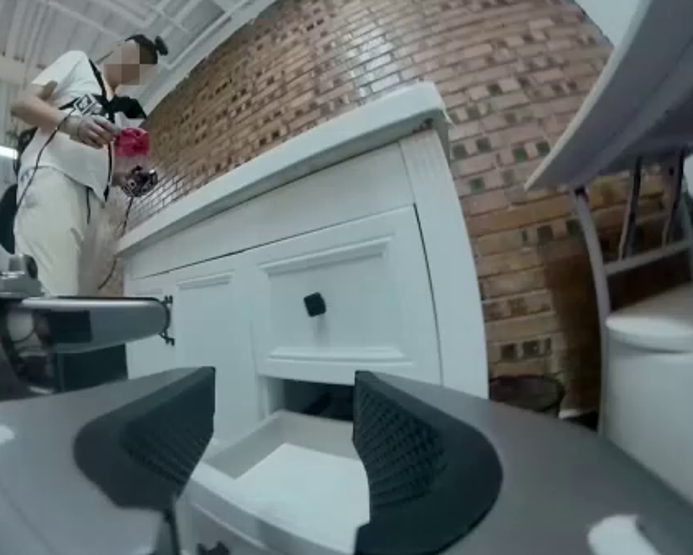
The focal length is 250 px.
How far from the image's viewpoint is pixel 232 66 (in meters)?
1.137

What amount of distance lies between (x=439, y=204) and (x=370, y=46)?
38.98 inches

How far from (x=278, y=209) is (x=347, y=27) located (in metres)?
1.130

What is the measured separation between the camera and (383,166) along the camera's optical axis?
0.322m

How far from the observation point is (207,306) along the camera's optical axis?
45.8cm

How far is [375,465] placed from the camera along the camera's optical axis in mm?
98

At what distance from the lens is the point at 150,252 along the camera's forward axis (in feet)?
1.871

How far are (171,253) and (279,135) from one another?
75.4 cm

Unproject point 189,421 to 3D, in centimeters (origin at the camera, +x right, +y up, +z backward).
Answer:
(-5.8, -5.9, -7.9)

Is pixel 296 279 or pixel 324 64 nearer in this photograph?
pixel 296 279

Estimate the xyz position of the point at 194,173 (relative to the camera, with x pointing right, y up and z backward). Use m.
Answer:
(-0.899, 0.633, -1.225)

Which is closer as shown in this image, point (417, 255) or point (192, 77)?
point (417, 255)

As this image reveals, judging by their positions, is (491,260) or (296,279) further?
(491,260)

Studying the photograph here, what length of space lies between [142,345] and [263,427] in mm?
537

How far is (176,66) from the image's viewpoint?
1.346 m

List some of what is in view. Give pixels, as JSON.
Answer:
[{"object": "drawer", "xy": [281, 483]}]

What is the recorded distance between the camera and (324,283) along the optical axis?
0.358 m

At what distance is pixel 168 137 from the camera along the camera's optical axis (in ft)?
4.621
